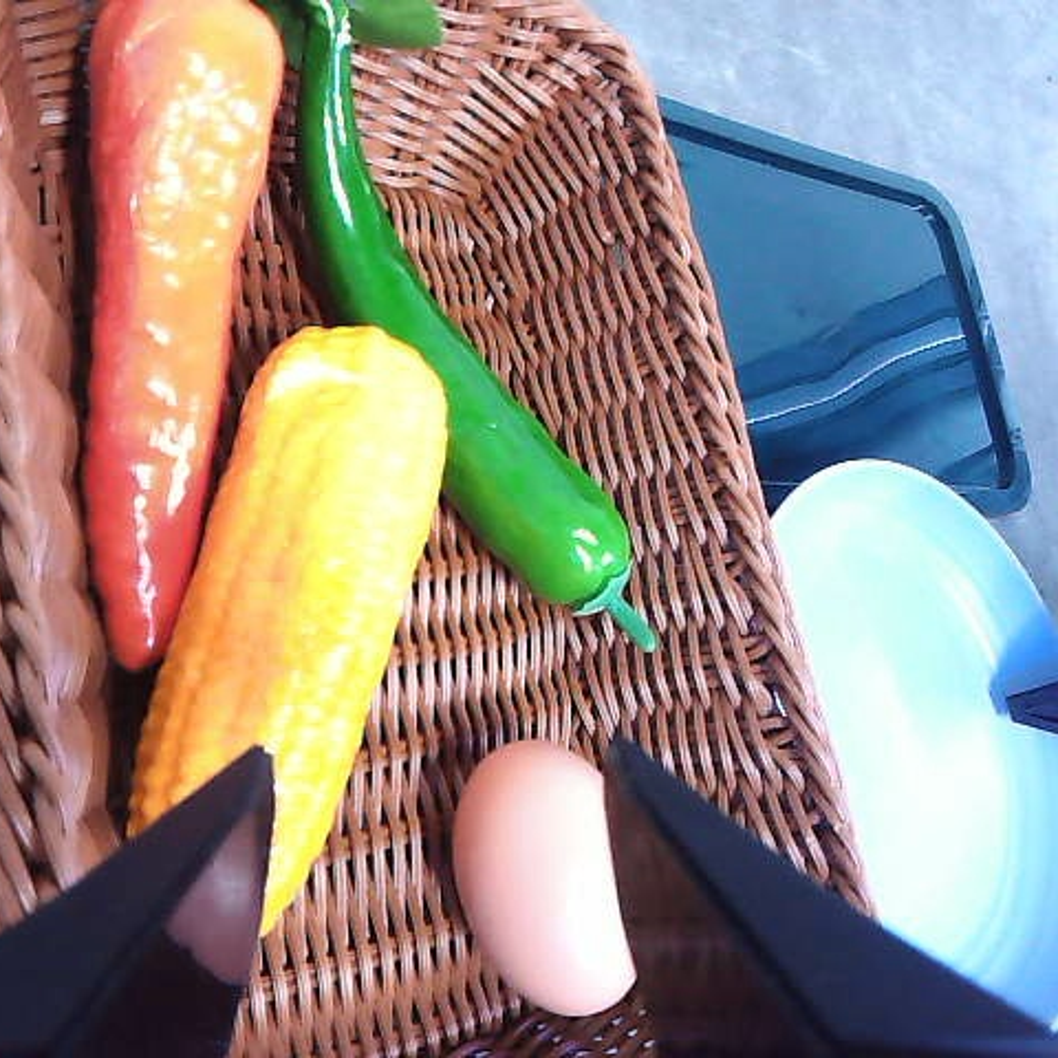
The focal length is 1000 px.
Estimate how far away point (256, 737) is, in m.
0.185
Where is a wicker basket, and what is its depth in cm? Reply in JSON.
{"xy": [516, 142], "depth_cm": 30.2}
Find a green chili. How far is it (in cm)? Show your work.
Position in the image: (521, 494)
Endpoints: (300, 79), (584, 612)
Apparent span = sqrt((584 - 300)^2 + (612 - 79)^2) = 604 px
Actual span: about 14.8 cm
Distance = focal length * actual span / apparent span = 1000 * 14.8 / 604 = 24.5 cm
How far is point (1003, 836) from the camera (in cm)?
38.7
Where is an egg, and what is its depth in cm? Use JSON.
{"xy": [536, 882], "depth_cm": 22.0}
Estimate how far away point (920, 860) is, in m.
0.358
